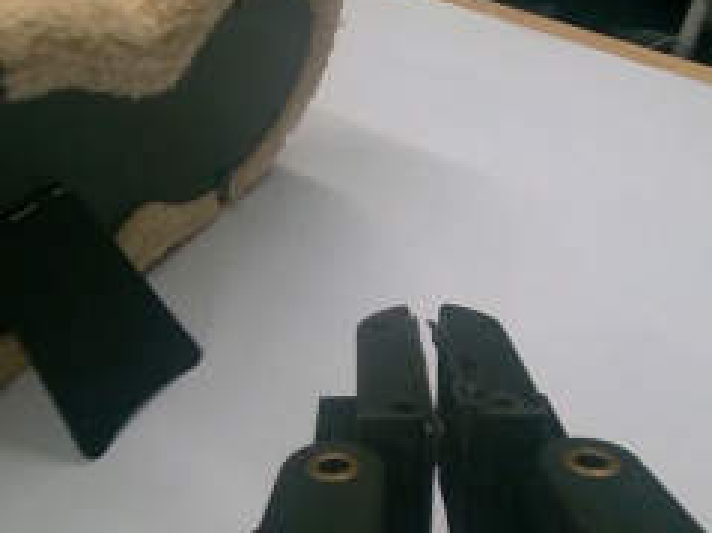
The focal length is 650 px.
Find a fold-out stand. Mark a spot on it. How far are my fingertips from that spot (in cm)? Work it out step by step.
Where the fingertips would meet: at (419, 356), depth ≈ 11.2 cm
Fold-out stand: at (87, 332), depth ≈ 20.8 cm
Ahead = object depth − fingertip depth = 20.8 − 11.2 = 9.6 cm
Right of the fingertips ≈ -9.9 cm
Down from the fingertips ≈ -0.2 cm
Straight-line distance = √(ahead² + right² + down²) = √(9.6² + (-9.9)² + (-0.2)²) = 13.8 cm
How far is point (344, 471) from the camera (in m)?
0.07
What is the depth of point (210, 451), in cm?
20.7
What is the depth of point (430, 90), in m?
0.37
